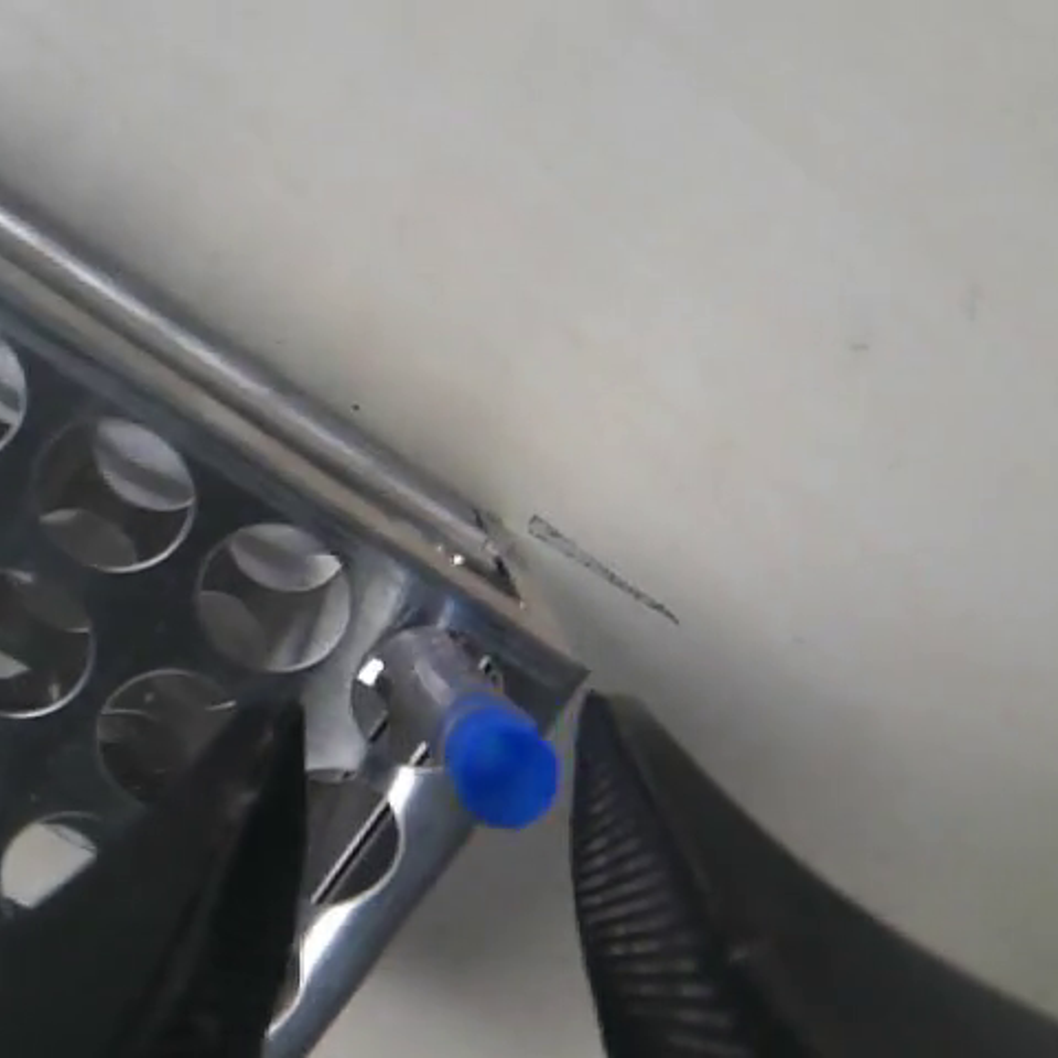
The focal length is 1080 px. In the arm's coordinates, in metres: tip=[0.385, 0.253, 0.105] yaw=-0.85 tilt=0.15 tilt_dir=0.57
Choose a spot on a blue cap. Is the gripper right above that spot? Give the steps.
Blue cap: at (505, 763)
Where the gripper would land: (440, 741)
Gap right in the picture ≈ 0.007 m
Gap up in the picture ≈ 0.000 m
Picture right, in the arm's axes = (cos(yaw), sin(yaw)) = (cos(-0.85), sin(-0.85)) = (0.660, -0.751)
Picture up, in the arm's axes = (-sin(yaw), cos(yaw)) = (0.751, 0.660)
Move = gap right * picture right + gap up * picture up = 0.007 * (0.660, -0.751) + 0.000 * (0.751, 0.660) = (0.005, -0.005) m
New position = tip + move = (0.385, 0.253) + (0.005, -0.005) = (0.390, 0.248) m
Length of the move = sqrt(0.005^2 + (-0.005)^2) = 0.007 m
Lined up (within 0.02 m)? 0.007 < 0.02, so yes
